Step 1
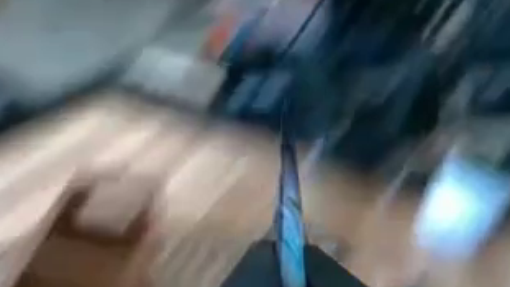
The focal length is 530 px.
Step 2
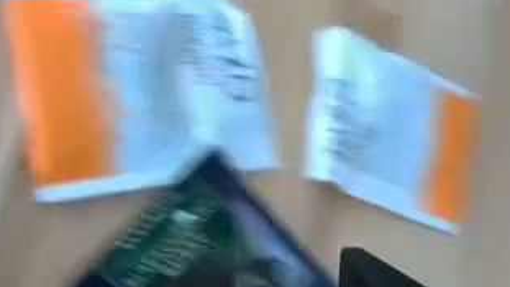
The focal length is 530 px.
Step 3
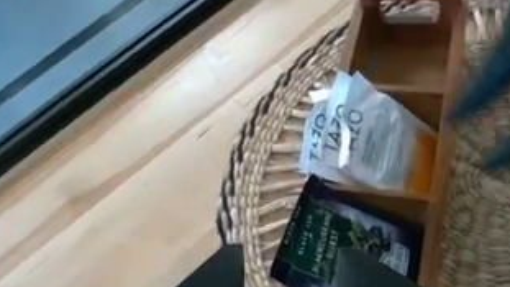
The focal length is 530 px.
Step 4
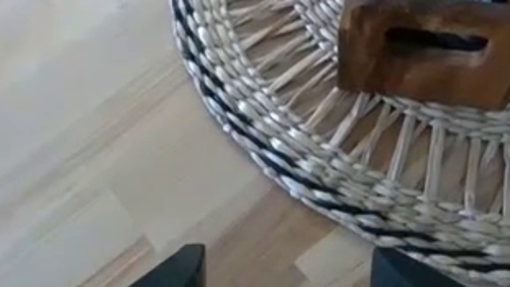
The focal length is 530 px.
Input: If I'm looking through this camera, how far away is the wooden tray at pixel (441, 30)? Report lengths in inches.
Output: 9 inches.
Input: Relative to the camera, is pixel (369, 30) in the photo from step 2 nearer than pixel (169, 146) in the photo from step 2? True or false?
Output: False.
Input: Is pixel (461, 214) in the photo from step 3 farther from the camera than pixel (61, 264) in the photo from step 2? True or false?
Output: True.
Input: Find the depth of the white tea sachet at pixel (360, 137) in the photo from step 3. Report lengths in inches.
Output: 12 inches.
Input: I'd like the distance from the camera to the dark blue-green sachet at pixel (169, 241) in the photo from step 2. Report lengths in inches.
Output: 6 inches.
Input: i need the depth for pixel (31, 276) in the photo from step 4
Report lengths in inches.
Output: 10 inches.
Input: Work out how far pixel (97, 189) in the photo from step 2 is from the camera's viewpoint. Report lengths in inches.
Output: 6 inches.
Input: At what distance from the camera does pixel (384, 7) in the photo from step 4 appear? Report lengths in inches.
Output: 8 inches.
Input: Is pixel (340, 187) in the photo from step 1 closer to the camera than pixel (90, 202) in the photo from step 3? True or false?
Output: False.
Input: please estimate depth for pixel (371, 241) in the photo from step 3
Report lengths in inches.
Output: 12 inches.
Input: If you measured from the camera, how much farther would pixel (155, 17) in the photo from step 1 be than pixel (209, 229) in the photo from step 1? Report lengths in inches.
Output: 160 inches.
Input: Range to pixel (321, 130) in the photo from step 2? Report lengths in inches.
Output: 8 inches.
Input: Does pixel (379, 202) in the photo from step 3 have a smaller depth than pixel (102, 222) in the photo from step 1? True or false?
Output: True.
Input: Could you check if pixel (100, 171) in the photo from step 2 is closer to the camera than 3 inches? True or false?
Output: False.
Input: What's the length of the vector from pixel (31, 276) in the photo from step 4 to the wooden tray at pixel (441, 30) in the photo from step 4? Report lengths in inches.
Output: 9 inches.
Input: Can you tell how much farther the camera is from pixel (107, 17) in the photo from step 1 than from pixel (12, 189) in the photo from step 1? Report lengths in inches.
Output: 153 inches.
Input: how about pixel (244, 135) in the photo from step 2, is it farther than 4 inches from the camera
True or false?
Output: True.
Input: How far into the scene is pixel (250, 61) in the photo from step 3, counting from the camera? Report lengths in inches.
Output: 19 inches.
